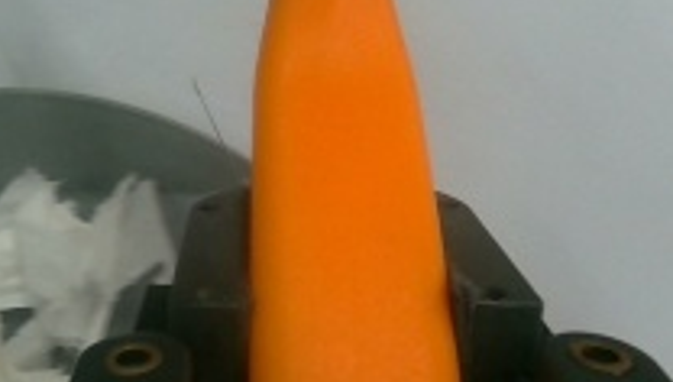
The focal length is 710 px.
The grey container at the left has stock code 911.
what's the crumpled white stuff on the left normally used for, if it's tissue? wiping or cleaning up
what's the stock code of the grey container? 911
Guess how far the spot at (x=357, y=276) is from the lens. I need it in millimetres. 83
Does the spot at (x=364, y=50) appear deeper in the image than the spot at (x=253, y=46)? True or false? false
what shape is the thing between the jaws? It's long with smooth sides, narrowing toward the top of the view.
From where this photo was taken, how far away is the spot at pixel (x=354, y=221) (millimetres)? 87
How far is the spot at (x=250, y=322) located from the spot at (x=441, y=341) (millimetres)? 21
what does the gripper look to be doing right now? It seems to be holding a long orange object between its two black jaws.
